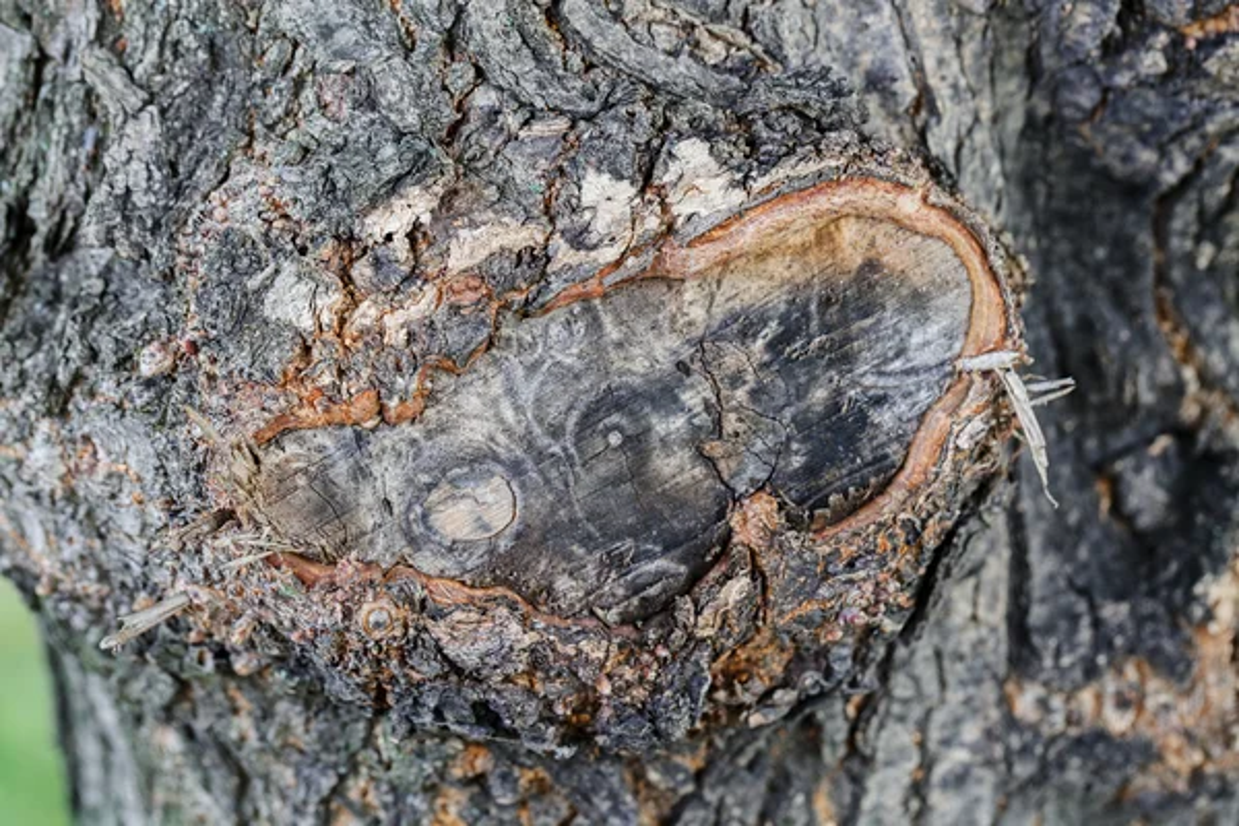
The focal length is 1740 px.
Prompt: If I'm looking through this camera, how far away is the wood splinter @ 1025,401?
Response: 31.8 cm

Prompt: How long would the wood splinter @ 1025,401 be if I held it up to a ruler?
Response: 3.0 cm

